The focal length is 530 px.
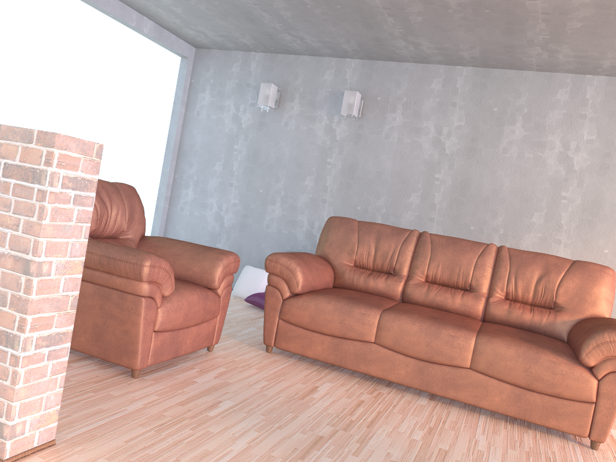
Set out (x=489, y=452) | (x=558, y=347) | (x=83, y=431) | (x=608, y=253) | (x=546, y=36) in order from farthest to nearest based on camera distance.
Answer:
(x=608, y=253) → (x=546, y=36) → (x=558, y=347) → (x=489, y=452) → (x=83, y=431)

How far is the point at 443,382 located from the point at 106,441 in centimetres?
187

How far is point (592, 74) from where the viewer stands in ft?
14.3

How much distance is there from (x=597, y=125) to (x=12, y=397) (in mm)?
4464

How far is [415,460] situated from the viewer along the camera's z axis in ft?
7.43

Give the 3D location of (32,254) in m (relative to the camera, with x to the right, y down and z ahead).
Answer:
(-0.85, 0.07, 1.66)

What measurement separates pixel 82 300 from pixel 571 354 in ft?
8.61

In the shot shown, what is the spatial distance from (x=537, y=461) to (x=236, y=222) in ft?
12.3

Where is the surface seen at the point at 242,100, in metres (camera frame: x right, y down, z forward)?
(-0.69, -1.36, 5.56)

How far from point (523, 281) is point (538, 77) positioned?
1974 mm

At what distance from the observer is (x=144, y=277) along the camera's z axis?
2488mm

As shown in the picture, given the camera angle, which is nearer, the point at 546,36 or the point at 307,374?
the point at 307,374

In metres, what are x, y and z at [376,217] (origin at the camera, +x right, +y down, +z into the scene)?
(0.65, -0.13, 5.00)

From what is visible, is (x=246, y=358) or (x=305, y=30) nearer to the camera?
(x=246, y=358)

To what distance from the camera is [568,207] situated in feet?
14.5

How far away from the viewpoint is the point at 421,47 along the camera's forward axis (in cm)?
447

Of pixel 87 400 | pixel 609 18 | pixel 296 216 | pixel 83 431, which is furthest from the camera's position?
pixel 296 216

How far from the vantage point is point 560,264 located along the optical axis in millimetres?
3568

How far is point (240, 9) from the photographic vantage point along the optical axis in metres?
4.34

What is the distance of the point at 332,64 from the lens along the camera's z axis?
17.1 feet

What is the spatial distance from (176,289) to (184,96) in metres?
3.47

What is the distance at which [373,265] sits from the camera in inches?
156

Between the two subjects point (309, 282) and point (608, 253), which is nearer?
point (309, 282)
